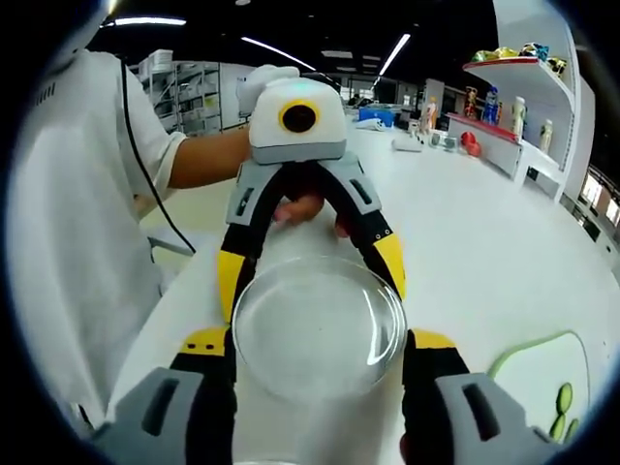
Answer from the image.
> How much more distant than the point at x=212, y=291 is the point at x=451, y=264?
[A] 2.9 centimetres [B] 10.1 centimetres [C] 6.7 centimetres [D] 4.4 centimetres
[A]
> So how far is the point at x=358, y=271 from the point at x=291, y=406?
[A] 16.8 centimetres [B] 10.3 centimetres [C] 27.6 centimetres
[B]
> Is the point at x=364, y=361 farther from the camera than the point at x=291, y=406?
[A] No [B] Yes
[B]
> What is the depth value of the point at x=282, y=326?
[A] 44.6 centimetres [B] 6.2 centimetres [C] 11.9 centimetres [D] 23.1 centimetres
[C]
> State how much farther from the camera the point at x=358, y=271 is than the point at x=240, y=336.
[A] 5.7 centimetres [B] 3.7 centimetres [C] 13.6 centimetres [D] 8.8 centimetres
[B]
